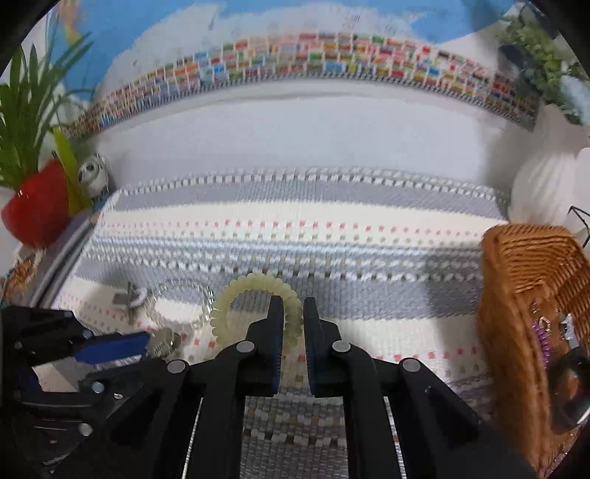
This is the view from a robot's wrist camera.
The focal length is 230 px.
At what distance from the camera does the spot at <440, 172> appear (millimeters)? Depth: 248 mm.
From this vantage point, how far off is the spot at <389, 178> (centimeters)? Maybe 24.7 cm.
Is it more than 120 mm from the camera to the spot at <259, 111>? Yes
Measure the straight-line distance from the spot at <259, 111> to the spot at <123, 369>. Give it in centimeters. The distance is about 28.4 cm.
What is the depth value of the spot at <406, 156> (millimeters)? It's about 247 mm away.
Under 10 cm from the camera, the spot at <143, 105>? No
